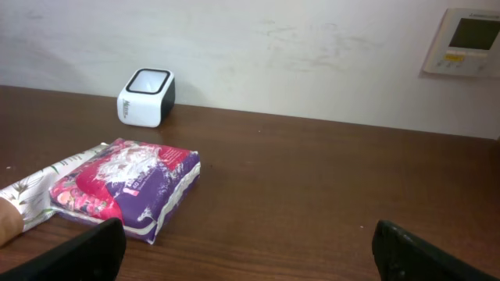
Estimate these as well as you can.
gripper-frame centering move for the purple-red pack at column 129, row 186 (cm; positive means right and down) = (-12.9, 8.8)
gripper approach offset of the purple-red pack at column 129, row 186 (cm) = 15.5
